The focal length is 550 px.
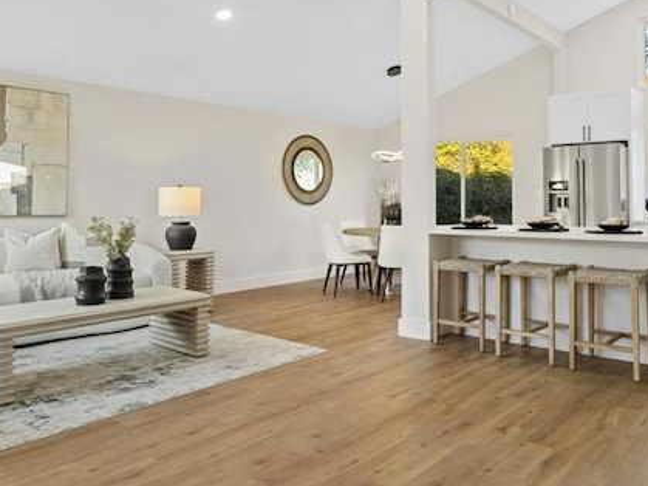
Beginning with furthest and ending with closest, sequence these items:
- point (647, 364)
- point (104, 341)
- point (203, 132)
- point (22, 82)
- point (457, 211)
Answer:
point (457, 211) > point (203, 132) > point (22, 82) > point (104, 341) > point (647, 364)

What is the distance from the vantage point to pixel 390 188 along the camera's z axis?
29.4 ft

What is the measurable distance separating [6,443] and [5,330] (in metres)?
0.74

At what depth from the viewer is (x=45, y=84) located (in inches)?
221

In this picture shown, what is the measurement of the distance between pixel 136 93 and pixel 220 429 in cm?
457

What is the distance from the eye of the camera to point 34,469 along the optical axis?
96.4 inches

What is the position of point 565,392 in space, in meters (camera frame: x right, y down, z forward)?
(1.41, 0.87, 3.09)

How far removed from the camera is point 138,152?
20.5 ft

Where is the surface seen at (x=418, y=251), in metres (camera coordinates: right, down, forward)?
(0.80, 0.07, 4.54)

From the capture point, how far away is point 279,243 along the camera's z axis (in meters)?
7.69

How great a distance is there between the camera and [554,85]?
22.5 ft

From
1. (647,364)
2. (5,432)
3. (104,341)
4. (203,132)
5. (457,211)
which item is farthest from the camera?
(457,211)

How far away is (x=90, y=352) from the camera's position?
431 centimetres

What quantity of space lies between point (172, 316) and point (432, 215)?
2185 mm

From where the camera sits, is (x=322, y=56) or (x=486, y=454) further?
(x=322, y=56)

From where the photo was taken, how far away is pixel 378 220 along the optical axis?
916 cm

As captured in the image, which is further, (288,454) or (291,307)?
(291,307)

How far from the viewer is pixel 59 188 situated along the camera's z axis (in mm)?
5681

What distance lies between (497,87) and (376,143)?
2.31 m

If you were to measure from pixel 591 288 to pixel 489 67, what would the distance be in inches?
180

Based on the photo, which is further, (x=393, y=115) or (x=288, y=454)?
(x=393, y=115)

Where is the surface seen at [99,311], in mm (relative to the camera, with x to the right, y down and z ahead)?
(-1377, 422, 3595)

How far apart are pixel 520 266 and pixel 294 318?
2.34m
